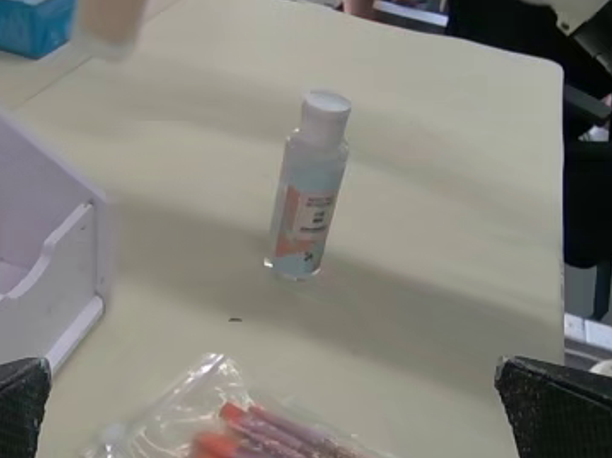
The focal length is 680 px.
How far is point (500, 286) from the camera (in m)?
0.39
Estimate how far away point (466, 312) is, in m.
0.37
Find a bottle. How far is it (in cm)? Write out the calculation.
Pixel: (314, 157)
Endpoints: (279, 177), (337, 192)
Span in pixels = sqrt((337 - 279)**2 + (192 - 177)**2) = 60 px
True span ~ 3.1 cm
Depth = focal length * true span / span in pixels = 680 * 3.1 / 60 = 35.1 cm
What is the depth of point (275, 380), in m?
0.32
